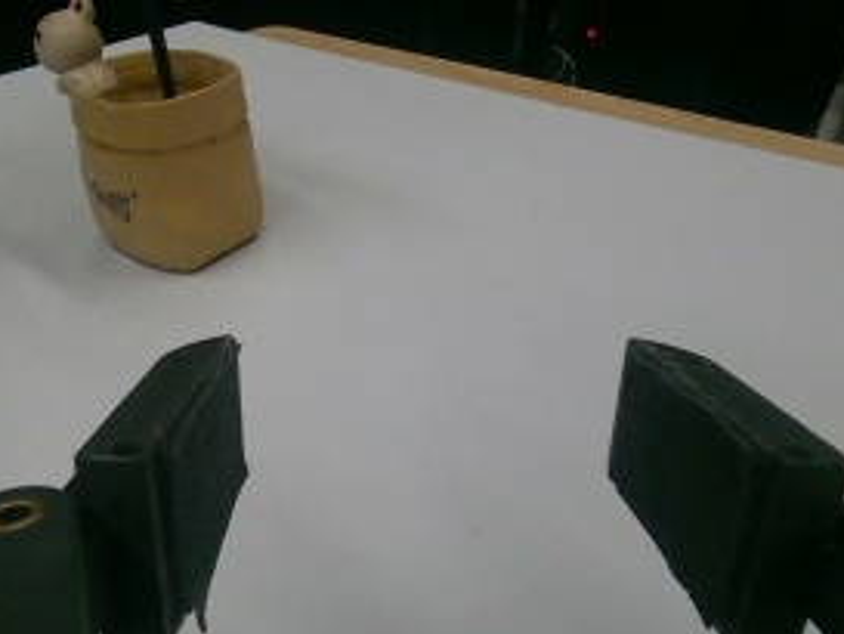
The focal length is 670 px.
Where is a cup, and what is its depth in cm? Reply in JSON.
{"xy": [171, 159], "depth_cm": 27.2}
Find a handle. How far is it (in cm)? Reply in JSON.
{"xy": [162, 47], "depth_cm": 28.2}
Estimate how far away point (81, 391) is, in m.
0.246
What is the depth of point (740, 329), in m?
0.259
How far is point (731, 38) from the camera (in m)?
1.435
